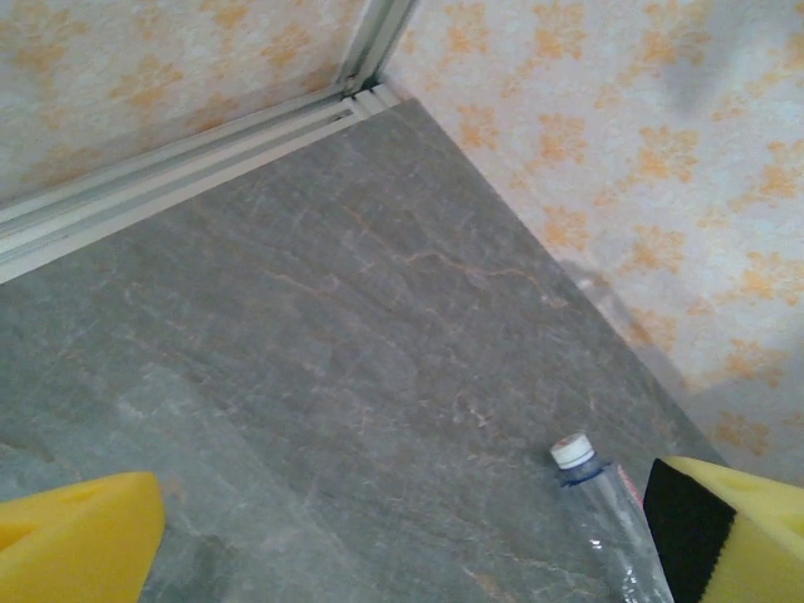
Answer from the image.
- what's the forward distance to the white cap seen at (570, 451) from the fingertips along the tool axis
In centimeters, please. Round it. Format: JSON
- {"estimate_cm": 25}
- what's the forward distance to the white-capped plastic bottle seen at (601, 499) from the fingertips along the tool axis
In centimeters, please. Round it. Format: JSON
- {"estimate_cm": 22}
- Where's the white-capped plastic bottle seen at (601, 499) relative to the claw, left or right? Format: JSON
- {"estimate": "right"}
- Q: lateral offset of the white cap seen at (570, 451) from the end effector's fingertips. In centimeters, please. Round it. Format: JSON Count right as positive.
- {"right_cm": 14}
